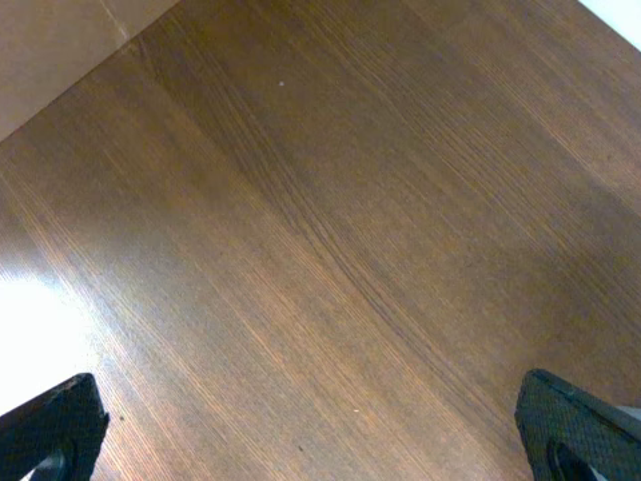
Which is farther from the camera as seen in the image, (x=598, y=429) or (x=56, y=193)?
(x=56, y=193)

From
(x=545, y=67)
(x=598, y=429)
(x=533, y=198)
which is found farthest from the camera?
(x=545, y=67)

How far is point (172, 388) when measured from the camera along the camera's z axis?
1.416 feet

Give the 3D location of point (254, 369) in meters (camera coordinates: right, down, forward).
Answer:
(-0.066, 0.129, 0.433)

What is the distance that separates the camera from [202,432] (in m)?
0.422

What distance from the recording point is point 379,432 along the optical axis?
1.370ft

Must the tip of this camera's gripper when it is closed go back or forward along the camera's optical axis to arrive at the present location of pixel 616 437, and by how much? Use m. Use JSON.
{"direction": "back", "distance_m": 0.028}

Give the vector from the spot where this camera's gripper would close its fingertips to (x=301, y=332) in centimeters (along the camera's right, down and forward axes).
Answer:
(-1.8, 5.8, 34.3)

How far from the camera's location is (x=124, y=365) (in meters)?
0.437

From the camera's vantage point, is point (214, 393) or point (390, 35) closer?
point (214, 393)

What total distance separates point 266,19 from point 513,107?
0.991 ft

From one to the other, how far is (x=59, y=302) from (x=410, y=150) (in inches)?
16.09

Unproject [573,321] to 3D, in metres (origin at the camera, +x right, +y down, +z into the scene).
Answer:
(0.253, 0.081, 0.433)

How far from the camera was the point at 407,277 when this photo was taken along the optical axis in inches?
17.57

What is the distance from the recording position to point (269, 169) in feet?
1.554

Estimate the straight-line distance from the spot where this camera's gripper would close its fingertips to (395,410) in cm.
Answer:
36.0

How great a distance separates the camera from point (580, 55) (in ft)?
1.608

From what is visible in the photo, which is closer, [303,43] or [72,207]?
[72,207]

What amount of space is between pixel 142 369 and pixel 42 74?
337 mm

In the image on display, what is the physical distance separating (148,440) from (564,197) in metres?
0.492

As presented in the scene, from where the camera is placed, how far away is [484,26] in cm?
50.1

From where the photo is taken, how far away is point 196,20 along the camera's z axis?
51.4 cm

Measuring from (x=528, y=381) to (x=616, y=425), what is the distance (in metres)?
0.024

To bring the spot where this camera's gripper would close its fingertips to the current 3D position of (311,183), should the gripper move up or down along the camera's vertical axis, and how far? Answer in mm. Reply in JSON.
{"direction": "up", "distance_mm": 95}

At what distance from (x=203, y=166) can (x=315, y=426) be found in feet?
0.972

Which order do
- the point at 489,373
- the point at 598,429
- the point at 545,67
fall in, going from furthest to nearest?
the point at 545,67
the point at 489,373
the point at 598,429

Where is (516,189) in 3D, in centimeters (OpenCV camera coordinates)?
(20.8, -5.5, 46.2)
